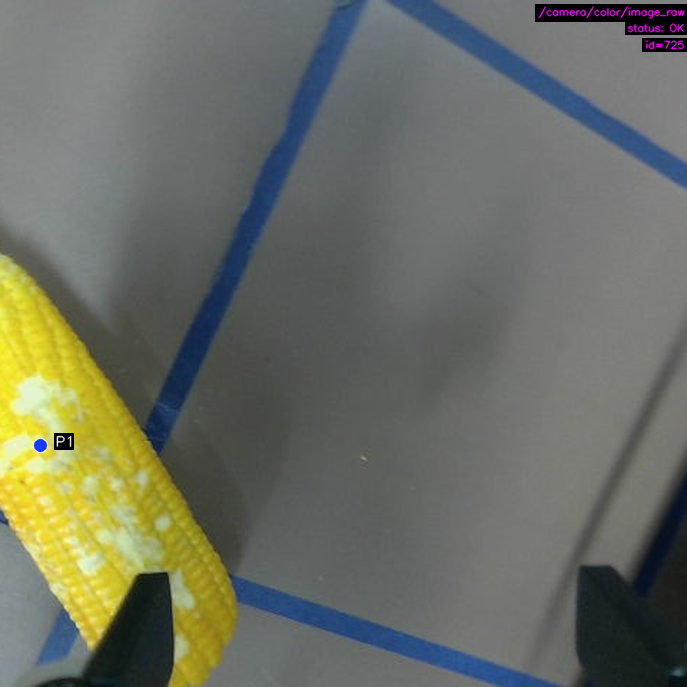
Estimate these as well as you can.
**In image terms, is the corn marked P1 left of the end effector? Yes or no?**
yes

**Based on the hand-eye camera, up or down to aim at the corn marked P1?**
up

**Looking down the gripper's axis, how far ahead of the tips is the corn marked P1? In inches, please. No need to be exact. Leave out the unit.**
2

